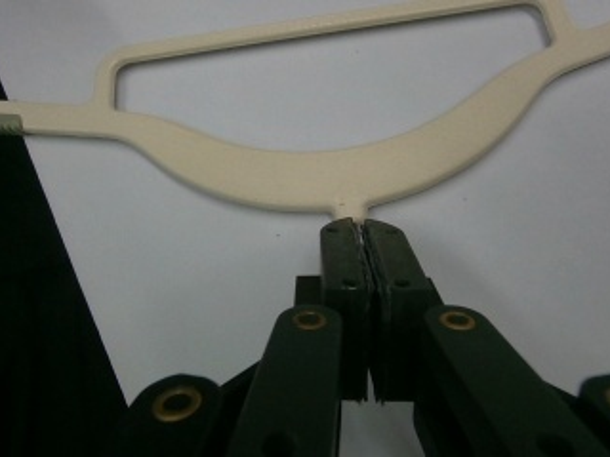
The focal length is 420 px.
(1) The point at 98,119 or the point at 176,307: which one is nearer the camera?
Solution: The point at 176,307, I think.
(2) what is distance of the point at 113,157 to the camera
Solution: I'd estimate 5.2in.
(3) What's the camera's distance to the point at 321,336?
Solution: I'd say 2.5in.
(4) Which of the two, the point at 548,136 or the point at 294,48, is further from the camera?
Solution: That's the point at 294,48.
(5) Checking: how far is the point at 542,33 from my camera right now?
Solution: Maybe 5.0in.
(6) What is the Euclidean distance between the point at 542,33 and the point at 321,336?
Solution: Straight line: 4.9in.
